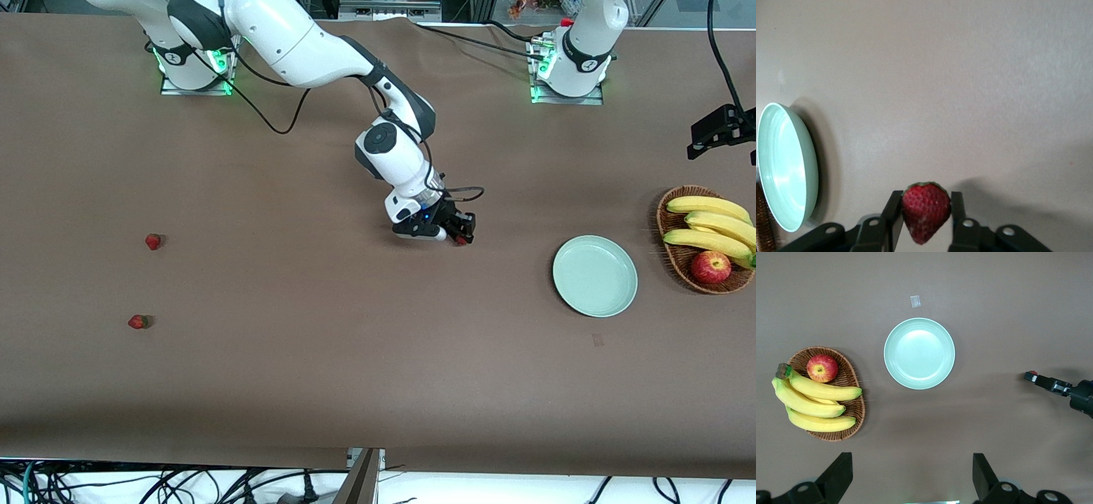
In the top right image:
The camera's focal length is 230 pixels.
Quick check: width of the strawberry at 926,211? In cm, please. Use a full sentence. The strawberry at 926,211 is roughly 3.0 cm across.
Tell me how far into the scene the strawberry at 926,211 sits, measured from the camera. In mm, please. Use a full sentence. The distance from the camera to the strawberry at 926,211 is 134 mm.
